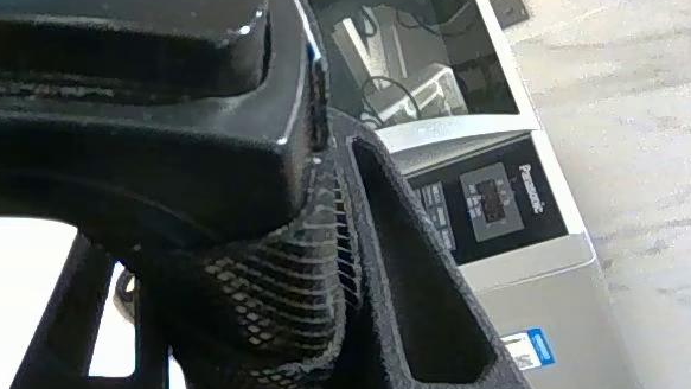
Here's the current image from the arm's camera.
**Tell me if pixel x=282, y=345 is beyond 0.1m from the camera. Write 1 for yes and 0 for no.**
0

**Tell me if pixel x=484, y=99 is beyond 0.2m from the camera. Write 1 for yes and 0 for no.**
1

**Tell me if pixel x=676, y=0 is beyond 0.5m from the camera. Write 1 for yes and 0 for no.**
1

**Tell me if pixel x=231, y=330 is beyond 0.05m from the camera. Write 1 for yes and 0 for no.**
1

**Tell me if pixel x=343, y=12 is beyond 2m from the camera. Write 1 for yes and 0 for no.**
0

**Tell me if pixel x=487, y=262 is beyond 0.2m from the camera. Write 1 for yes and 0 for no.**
1

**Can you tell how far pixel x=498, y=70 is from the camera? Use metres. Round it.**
0.61

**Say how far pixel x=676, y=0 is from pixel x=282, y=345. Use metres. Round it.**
1.24

